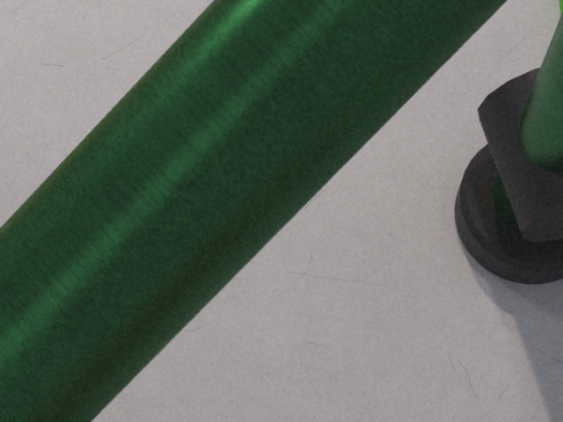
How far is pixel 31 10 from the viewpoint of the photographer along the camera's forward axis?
2.859 ft

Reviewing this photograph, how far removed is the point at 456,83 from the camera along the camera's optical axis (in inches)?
33.42

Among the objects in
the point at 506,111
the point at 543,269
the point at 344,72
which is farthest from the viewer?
the point at 543,269

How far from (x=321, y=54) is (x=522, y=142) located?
402mm

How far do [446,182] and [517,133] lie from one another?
0.133 metres

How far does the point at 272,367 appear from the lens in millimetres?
775

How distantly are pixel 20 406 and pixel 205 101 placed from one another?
96 millimetres

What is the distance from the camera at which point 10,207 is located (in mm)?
816

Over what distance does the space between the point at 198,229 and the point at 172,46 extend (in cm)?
5.2

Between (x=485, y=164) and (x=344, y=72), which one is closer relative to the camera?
(x=344, y=72)

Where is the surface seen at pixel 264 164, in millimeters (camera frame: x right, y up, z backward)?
(-4, 12, -310)

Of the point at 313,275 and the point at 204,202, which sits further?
the point at 313,275

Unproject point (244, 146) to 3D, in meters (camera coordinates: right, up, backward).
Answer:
(-0.010, 0.016, -0.308)

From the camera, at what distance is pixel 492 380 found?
771 mm

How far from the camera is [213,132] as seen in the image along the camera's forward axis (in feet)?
1.008

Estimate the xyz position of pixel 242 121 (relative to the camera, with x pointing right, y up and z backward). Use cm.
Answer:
(-1.0, 2.3, -30.7)

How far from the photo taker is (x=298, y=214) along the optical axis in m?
0.813

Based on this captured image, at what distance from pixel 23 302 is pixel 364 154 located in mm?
529

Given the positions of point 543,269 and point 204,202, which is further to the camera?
point 543,269

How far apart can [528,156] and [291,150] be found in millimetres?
397

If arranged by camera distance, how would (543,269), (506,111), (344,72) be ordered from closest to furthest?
(344,72)
(506,111)
(543,269)

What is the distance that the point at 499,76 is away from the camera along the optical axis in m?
0.851

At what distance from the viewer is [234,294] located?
79.3 cm
